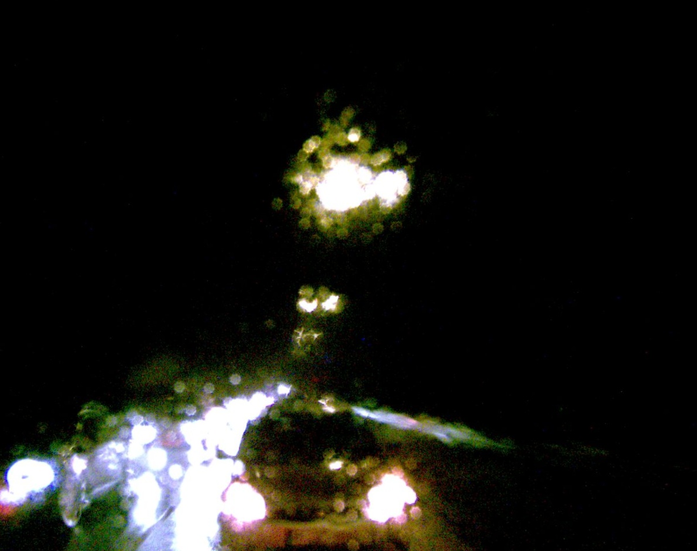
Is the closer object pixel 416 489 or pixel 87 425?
pixel 87 425

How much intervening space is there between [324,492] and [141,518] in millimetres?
3908

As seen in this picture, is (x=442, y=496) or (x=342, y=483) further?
(x=442, y=496)

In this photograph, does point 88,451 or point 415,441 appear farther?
point 415,441

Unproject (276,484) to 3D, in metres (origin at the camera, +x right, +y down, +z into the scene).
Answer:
(-0.59, 1.77, 4.31)

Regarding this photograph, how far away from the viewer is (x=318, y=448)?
233 inches

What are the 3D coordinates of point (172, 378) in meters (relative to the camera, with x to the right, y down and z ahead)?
(-2.89, 1.64, 8.44)

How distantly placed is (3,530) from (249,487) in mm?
2887

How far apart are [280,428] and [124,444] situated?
13.7 ft

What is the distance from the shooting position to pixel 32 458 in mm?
5745

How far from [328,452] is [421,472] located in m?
4.83

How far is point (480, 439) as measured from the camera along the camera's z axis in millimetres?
9701

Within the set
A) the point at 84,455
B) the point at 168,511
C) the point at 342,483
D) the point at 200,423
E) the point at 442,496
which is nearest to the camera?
the point at 342,483

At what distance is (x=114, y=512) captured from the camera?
6996 mm

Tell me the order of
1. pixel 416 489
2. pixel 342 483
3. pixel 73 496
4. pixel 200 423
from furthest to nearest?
pixel 200 423, pixel 416 489, pixel 73 496, pixel 342 483

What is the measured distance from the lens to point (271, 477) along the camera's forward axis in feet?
14.3

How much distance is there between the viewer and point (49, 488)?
5308 millimetres

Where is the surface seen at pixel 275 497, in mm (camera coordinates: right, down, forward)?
(-576, 1791, 4097)

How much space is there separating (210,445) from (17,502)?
831 cm

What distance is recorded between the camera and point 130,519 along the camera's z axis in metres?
6.55

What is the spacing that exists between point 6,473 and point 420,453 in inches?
362

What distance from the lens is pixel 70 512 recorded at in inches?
218

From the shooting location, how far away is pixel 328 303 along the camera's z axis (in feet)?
174
